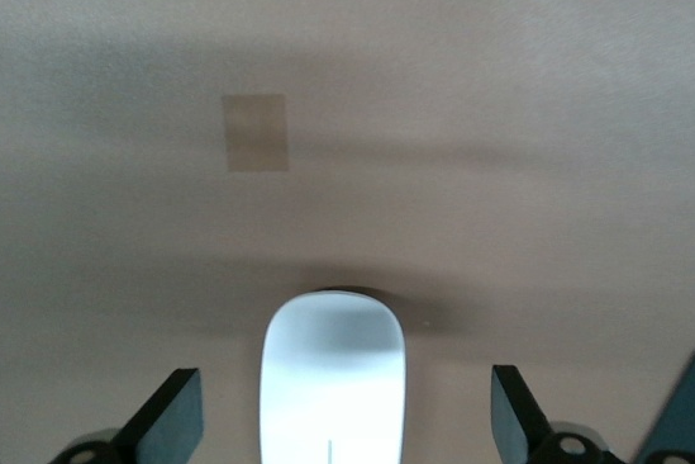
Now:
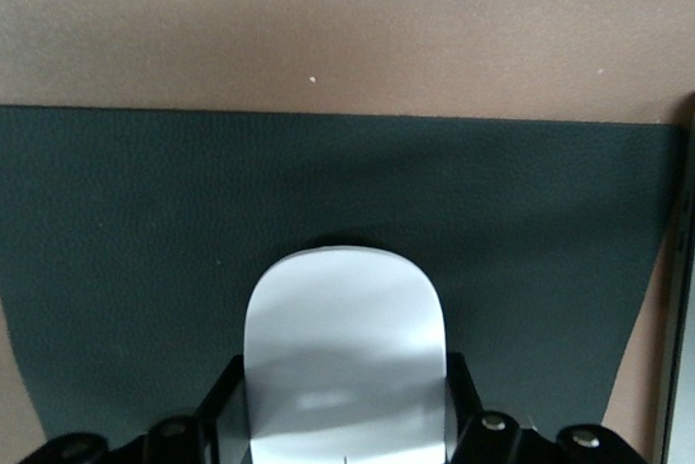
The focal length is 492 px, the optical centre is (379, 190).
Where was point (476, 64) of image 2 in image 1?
out of view
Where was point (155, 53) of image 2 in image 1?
out of view
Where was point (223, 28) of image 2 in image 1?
out of view
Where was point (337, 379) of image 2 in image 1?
out of view
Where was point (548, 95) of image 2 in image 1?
out of view
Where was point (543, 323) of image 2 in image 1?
out of view
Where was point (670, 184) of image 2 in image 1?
out of view
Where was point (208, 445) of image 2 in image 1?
on the gripper
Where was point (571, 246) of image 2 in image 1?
out of view
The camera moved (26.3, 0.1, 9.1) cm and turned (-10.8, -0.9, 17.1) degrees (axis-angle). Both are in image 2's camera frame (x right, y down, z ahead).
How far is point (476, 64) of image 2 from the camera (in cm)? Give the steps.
Same point in image 1: out of view, so can't triangulate
Depth by eye: about 13.8 cm
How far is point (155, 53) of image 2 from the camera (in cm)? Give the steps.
Same point in image 1: out of view, so can't triangulate
Depth by eye: about 12.8 cm
